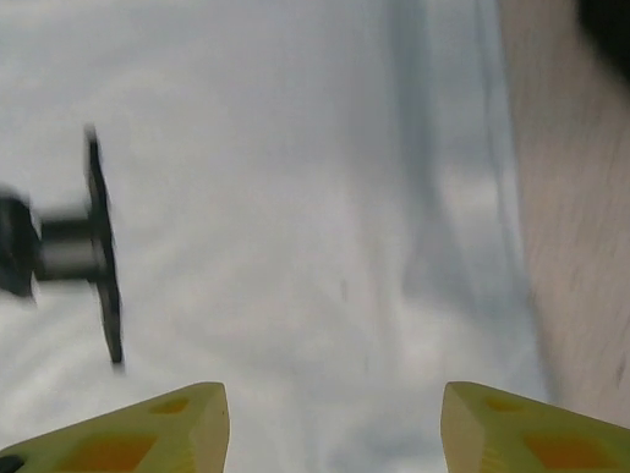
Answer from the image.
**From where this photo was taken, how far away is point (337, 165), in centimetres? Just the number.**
21.7

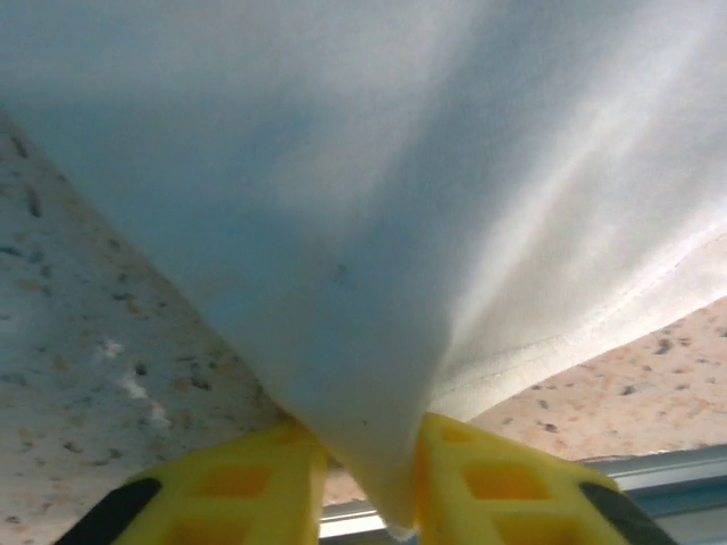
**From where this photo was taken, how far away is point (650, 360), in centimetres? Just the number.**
9.9

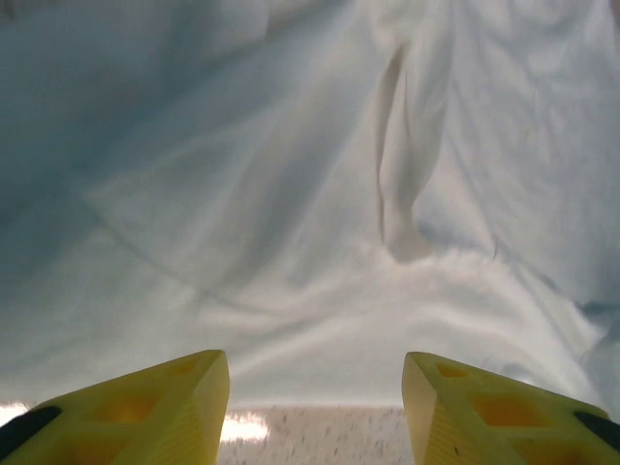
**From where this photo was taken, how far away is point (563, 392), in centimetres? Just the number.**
36.0

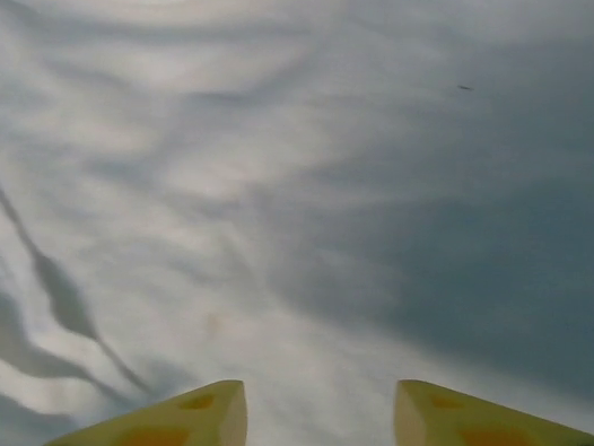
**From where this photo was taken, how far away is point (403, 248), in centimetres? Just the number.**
13.0

